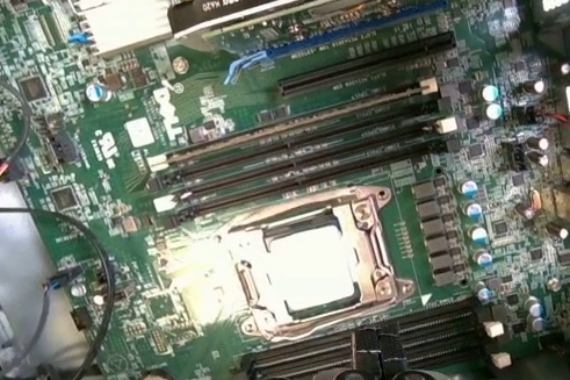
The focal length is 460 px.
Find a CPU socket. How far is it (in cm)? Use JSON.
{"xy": [311, 264], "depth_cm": 25.1}
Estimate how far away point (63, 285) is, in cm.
24.7
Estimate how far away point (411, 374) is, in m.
0.114
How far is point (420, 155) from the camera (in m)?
0.238
